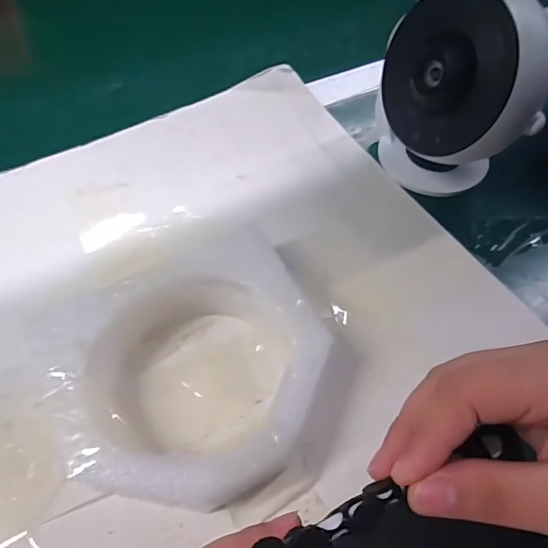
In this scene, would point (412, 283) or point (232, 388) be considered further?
point (412, 283)

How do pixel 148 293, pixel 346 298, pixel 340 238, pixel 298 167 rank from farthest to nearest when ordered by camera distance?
pixel 298 167 > pixel 340 238 > pixel 346 298 > pixel 148 293

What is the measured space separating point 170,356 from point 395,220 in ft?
0.634

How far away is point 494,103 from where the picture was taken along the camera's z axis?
0.282 meters

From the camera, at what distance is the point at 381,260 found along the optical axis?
1.057 feet

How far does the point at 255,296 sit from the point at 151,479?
0.364ft

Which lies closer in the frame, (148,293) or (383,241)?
(148,293)

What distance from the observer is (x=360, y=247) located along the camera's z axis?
1.083 ft

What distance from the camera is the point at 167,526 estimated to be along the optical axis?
0.224 meters

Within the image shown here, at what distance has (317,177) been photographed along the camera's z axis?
36.6cm

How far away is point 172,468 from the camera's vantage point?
208 millimetres

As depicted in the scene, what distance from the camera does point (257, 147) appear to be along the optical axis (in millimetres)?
389

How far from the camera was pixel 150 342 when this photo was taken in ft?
0.894

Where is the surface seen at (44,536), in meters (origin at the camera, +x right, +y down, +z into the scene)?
(-0.115, 0.132, 0.225)

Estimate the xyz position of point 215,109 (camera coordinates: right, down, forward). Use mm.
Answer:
(-51, -144, 411)

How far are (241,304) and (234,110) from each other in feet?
0.710

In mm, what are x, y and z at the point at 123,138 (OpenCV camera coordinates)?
(-125, -113, 395)

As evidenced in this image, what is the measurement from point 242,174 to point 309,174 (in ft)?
0.180

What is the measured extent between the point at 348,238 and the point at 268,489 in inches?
7.35

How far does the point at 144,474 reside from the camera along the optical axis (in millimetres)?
206

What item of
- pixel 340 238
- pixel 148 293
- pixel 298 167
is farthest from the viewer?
pixel 298 167

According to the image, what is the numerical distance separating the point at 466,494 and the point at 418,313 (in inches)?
6.50

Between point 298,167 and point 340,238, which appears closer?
point 340,238
